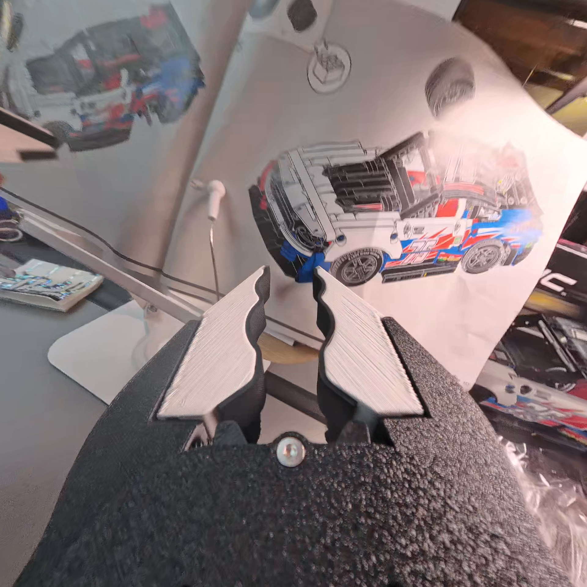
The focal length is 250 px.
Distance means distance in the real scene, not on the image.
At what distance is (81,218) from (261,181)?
0.472ft

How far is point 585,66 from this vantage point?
261.2 centimetres

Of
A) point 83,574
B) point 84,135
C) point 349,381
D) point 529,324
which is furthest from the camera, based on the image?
point 529,324

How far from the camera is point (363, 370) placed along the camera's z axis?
0.243ft

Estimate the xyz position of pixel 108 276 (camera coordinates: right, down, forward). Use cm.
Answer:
(-13.3, -1.2, 17.7)

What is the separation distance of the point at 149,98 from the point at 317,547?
23.2 centimetres

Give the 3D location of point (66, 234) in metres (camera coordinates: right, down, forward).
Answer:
(-0.174, -0.045, 0.189)

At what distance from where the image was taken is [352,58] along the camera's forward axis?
0.133 m

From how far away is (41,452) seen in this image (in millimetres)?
214

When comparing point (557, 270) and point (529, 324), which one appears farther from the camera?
point (529, 324)

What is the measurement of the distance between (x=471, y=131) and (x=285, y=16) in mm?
120

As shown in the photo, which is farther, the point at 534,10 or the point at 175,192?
the point at 534,10

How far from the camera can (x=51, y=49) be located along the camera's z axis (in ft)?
0.597

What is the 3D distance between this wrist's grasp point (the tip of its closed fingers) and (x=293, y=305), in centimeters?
2.3

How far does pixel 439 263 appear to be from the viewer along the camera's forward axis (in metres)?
0.154

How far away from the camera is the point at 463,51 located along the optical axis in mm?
130

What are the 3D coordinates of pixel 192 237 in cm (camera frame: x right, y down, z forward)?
(-6.7, -3.7, 16.3)

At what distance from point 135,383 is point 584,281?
332mm

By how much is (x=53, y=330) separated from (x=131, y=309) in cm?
8.4

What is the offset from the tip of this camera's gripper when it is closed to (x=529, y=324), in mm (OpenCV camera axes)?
(235, 45, 92)

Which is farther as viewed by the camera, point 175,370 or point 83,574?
point 175,370

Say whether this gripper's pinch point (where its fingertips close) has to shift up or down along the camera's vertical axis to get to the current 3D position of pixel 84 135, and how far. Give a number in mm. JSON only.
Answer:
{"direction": "up", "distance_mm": 100}

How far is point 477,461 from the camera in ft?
0.177

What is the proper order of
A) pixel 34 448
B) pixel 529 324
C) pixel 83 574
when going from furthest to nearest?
1. pixel 529 324
2. pixel 34 448
3. pixel 83 574

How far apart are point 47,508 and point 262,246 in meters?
0.261

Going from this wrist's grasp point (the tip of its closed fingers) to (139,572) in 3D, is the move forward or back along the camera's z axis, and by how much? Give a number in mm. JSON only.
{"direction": "back", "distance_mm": 115}

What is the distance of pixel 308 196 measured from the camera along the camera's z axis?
0.148 m
